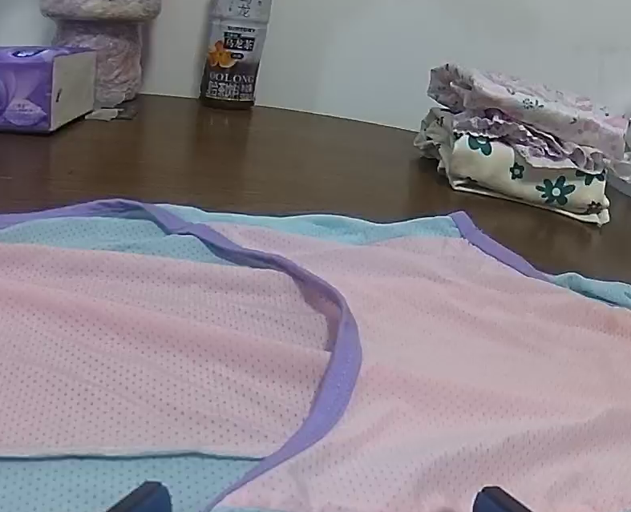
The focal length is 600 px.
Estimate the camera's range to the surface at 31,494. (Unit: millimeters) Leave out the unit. 152
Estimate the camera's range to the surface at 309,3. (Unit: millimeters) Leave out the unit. 676
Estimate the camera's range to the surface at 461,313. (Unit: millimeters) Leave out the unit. 288
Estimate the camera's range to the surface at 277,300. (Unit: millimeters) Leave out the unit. 272
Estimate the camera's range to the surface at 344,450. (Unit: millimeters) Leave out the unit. 186
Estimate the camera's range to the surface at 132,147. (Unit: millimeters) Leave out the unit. 476
